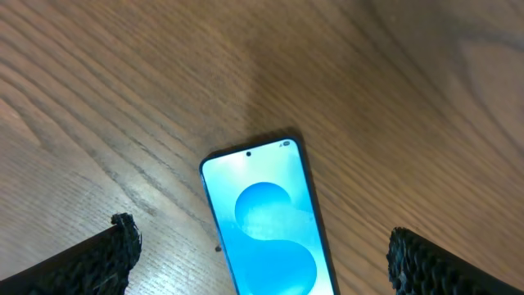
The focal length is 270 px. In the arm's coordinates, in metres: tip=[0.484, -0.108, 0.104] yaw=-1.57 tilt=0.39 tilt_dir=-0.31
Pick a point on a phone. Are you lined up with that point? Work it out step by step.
Phone: pixel (259, 188)
Spot straight below the gripper: (245, 181)
Offset right in the picture ≈ 0.010 m
Offset up in the picture ≈ -0.005 m
Picture right, in the arm's axes = (cos(yaw), sin(yaw)) = (cos(-1.57), sin(-1.57)) = (0.001, -1.000)
Picture up, in the arm's axes = (-sin(yaw), cos(yaw)) = (1.000, 0.001)
Move = offset right × picture right + offset up × picture up = 0.010 × (0.001, -1.000) + (-0.005) × (1.000, 0.001) = (-0.005, -0.010) m
Target = tip + move = (0.484, -0.108) + (-0.005, -0.010) = (0.479, -0.118) m
Distance to move = √((-0.005)² + (-0.010)²) = 0.011 m
Lined up (within 0.02 m)? 0.011 < 0.02, so yes
